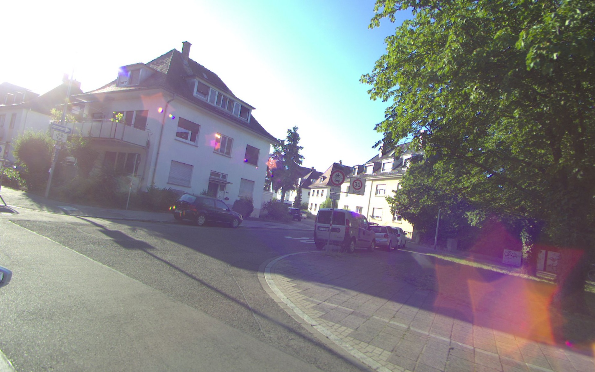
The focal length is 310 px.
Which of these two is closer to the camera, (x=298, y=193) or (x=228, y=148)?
(x=228, y=148)

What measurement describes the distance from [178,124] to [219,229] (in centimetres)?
871

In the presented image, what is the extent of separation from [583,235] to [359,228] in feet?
25.8

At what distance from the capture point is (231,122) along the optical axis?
22.9m

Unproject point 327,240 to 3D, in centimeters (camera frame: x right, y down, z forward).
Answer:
(124, 194, 1337)

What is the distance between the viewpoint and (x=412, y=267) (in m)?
10.6

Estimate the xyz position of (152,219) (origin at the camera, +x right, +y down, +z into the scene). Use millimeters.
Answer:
(-6741, 1117, 14073)

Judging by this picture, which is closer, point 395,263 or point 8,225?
point 8,225

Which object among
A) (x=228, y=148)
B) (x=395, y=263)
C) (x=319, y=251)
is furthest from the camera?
(x=228, y=148)

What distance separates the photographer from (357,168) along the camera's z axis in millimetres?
50508

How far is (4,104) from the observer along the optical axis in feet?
125

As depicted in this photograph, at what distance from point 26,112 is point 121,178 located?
26232 millimetres

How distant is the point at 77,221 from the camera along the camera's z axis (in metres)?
9.71

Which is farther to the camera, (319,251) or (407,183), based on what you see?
(407,183)

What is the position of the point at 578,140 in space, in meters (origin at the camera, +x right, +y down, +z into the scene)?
(7.29, -1.36, 7.99)

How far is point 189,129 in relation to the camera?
2054 centimetres

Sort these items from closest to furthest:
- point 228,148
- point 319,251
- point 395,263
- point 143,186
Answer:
point 395,263, point 319,251, point 143,186, point 228,148

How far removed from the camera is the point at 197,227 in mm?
14254

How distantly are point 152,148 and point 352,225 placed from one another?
12957 mm

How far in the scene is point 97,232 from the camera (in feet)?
27.5

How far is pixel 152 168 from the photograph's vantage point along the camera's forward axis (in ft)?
60.9

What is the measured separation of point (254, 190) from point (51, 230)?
1943cm

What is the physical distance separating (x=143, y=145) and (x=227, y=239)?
10637 mm
